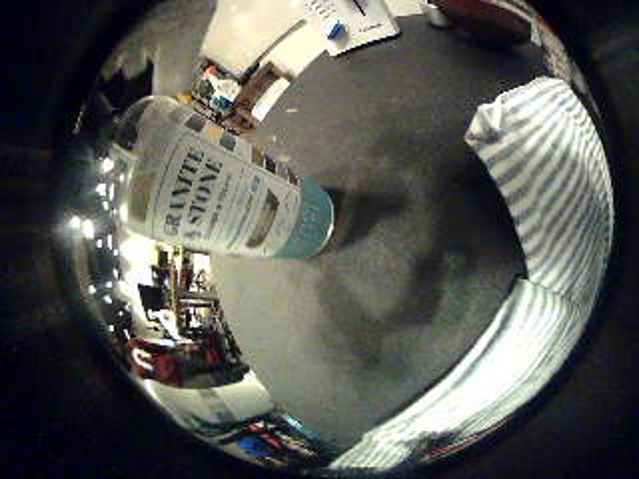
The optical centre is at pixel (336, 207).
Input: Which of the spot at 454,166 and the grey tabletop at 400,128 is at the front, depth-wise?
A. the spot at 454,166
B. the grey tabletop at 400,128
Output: A.
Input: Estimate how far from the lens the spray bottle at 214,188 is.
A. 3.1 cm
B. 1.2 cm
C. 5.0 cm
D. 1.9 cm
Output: C.
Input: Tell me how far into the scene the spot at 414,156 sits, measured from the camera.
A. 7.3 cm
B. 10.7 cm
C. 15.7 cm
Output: B.
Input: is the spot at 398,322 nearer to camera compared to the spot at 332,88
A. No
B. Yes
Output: B.
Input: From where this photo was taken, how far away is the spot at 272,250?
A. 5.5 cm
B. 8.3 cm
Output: B.
